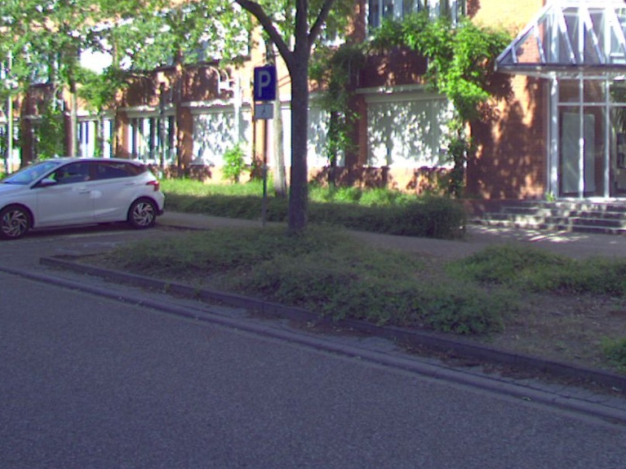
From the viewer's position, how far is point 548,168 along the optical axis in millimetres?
19436

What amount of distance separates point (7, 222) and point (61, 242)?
1116 millimetres

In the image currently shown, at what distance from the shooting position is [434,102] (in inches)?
873

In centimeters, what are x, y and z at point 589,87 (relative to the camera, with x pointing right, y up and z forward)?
(733, 375, 2071)

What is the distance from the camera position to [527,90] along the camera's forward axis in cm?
1942

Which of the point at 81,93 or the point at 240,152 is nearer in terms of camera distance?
the point at 240,152

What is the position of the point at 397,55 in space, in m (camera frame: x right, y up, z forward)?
(2.40, 4.96, 22.81)

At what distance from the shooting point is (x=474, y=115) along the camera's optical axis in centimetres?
2013

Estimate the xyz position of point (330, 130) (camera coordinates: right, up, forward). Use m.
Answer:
(0.53, 2.94, 23.44)

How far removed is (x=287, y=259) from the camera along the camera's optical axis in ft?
29.1

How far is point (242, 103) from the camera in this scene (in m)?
28.0

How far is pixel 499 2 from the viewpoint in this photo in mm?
19882

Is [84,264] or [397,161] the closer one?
[84,264]

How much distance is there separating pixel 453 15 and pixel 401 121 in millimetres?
3394

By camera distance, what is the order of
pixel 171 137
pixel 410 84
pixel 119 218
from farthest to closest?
pixel 171 137, pixel 410 84, pixel 119 218

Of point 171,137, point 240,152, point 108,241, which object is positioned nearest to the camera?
point 108,241

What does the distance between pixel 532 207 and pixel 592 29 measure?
4332 mm

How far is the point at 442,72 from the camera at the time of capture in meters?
21.5

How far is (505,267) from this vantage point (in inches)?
354

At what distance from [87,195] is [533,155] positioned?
10295 mm

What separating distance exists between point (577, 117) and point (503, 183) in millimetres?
2516

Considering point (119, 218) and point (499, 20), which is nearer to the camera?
point (119, 218)

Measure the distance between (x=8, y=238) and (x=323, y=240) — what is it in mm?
7053
